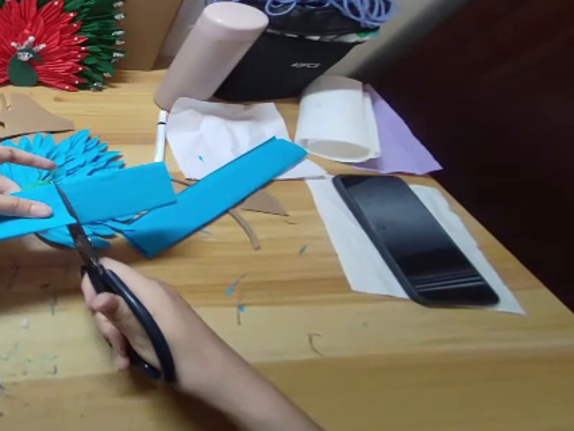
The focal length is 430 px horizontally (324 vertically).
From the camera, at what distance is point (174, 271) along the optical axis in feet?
1.381

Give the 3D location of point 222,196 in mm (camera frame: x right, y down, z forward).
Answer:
(-49, -17, 486)

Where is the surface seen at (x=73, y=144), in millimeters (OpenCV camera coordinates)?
(-186, -78, 424)

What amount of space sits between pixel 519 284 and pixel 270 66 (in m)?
0.347

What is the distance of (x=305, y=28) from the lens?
48.7 cm

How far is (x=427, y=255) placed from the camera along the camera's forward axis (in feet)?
2.589

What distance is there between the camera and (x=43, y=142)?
40.6 cm

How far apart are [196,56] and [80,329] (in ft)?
1.127

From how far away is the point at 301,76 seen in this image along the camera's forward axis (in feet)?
2.046

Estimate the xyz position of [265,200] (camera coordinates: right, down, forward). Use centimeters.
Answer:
(-1.3, -1.5, 51.3)

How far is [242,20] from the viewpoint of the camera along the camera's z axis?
410mm

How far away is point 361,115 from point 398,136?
0.060 metres

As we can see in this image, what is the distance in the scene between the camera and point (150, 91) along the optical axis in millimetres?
530

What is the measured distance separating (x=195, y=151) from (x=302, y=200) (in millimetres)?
117

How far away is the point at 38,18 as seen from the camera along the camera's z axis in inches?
14.64

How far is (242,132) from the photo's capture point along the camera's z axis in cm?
55.0
